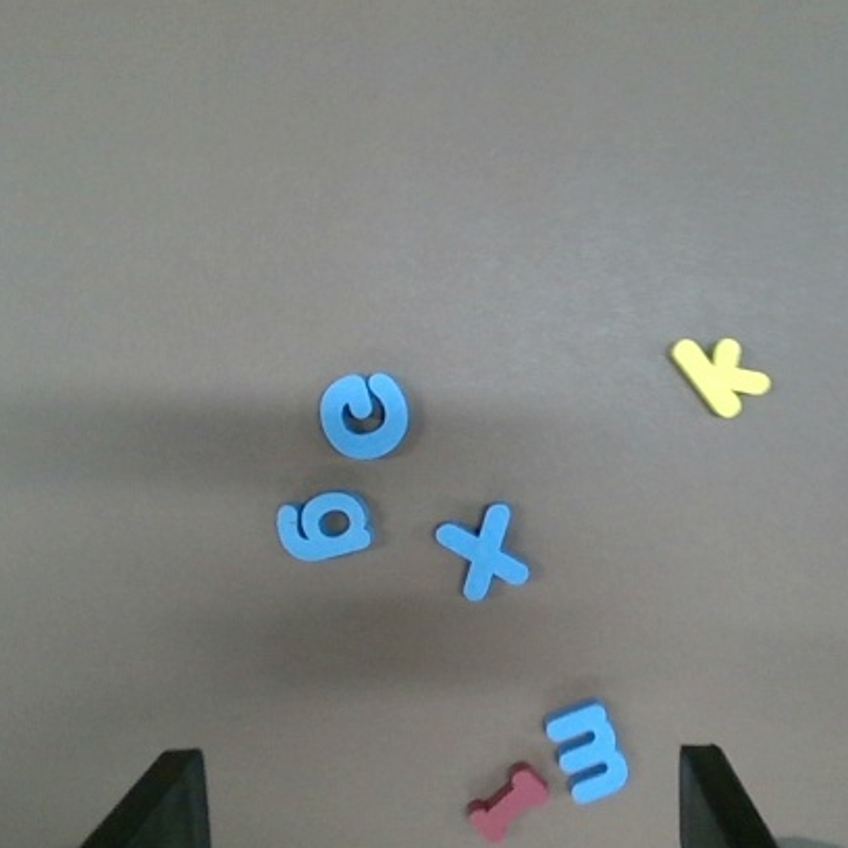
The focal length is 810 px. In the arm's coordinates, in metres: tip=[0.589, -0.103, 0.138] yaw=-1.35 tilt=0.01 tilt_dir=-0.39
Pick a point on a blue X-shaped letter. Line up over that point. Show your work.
Blue X-shaped letter: pixel (481, 547)
Spot straight below the gripper: (461, 588)
Offset right in the picture ≈ 0.008 m
Offset up in the picture ≈ 0.016 m
Picture right, in the arm's axes = (cos(yaw), sin(yaw)) = (cos(-1.35), sin(-1.35)) = (0.219, -0.976)
Picture up, in the arm's axes = (-sin(yaw), cos(yaw)) = (0.976, 0.219)
Move = offset right × picture right + offset up × picture up = 0.008 × (0.219, -0.976) + 0.016 × (0.976, 0.219) = (0.017, -0.004) m
New position = tip + move = (0.589, -0.103) + (0.017, -0.004) = (0.606, -0.107) m
Distance to move = √(0.017² + (-0.004)²) = 0.017 m
Lined up to begin with (within 0.02 m)? 0.017 < 0.02, so yes
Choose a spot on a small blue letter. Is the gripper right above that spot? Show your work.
Small blue letter: pixel (356, 400)
Spot straight below the gripper: (461, 588)
Offset right in the picture ≈ -0.036 m
Offset up in the picture ≈ 0.071 m
Picture right, in the arm's axes = (cos(yaw), sin(yaw)) = (cos(-1.35), sin(-1.35)) = (0.219, -0.976)
Picture up, in the arm's axes = (-sin(yaw), cos(yaw)) = (0.976, 0.219)
Move = offset right × picture right + offset up × picture up = -0.036 × (0.219, -0.976) + 0.071 × (0.976, 0.219) = (0.061, 0.051) m
New position = tip + move = (0.589, -0.103) + (0.061, 0.051) = (0.650, -0.052) m
Distance to move = √(0.061² + 0.051²) = 0.080 m
Lined up (within 0.02 m)? 0.080 ≥ 0.02, so no
